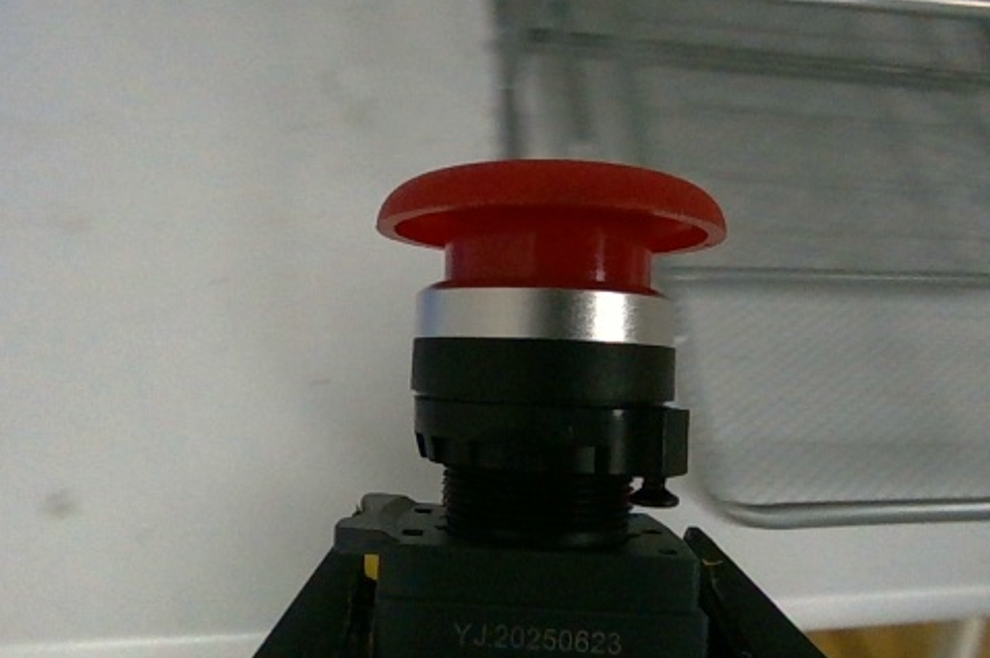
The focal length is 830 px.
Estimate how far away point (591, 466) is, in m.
0.079
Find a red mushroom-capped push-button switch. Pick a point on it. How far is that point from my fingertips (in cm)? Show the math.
Where the fingertips would meet: pixel (511, 523), depth ~ 10.2 cm
Red mushroom-capped push-button switch: pixel (533, 222), depth ~ 8.2 cm
Ahead = object depth - fingertip depth = 8.2 - 10.2 = -2.0 cm
Right of the fingertips ~ 0.0 cm
Down from the fingertips ~ -3.4 cm
Straight-line distance = sqrt(ahead**2 + right**2 + down**2) = sqrt((-2.0)**2 + 0.0**2 + (-3.4)**2) = 3.9 cm
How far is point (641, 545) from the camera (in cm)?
8.1
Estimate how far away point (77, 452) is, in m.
0.290
